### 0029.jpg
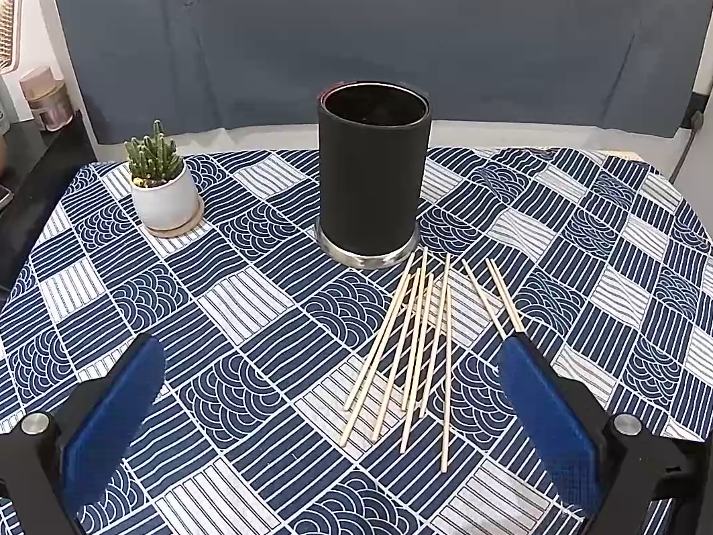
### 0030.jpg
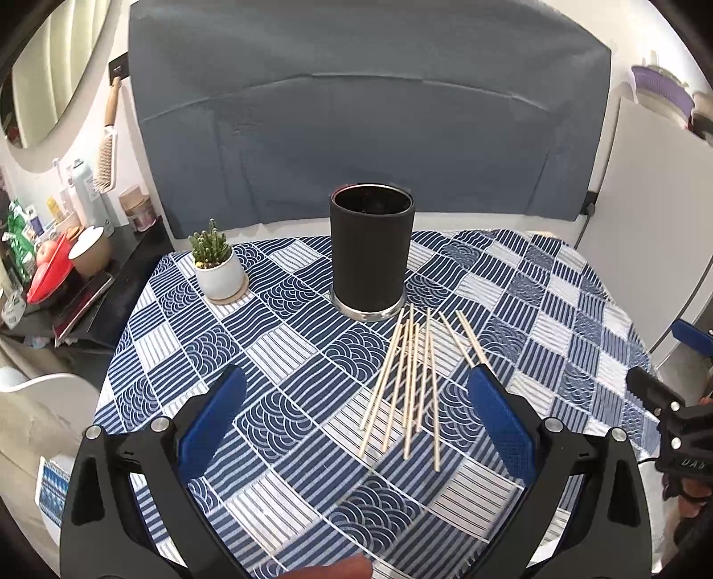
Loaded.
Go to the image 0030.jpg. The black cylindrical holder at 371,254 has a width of 4 inches.
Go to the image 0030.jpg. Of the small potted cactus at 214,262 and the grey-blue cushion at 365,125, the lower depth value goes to the small potted cactus.
